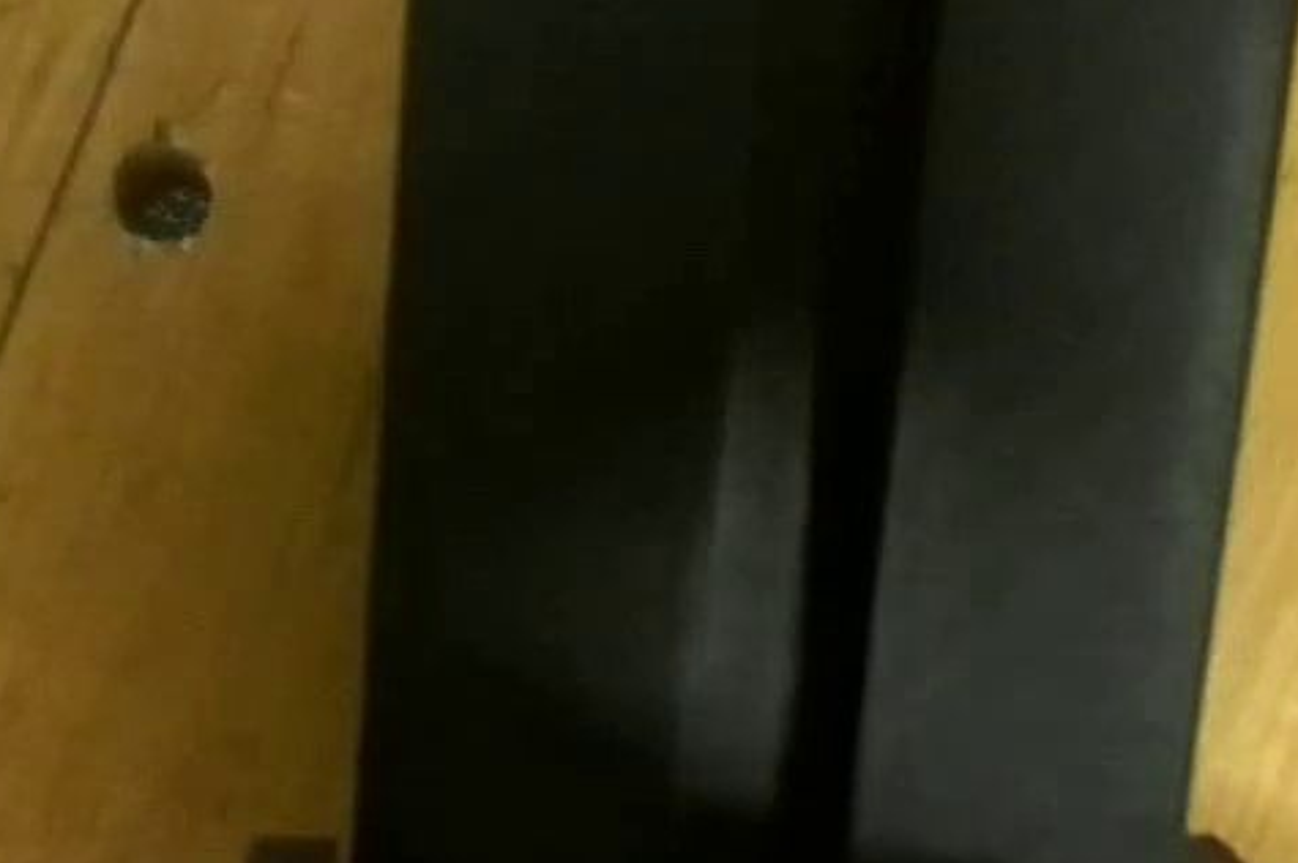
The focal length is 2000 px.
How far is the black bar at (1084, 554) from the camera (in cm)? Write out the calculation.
True size ≈ 2.5 cm
Opposite edges: (887, 536), (1216, 567)
Size in pixels = √((1216 − 887)² + (567 − 536)²) = 330 px
Depth = focal length × true size ÷ size in pixels = 2000 × 2.5 ÷ 330 = 15.2 cm
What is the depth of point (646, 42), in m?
0.14
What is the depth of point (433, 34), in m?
0.15
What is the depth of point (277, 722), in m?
0.19
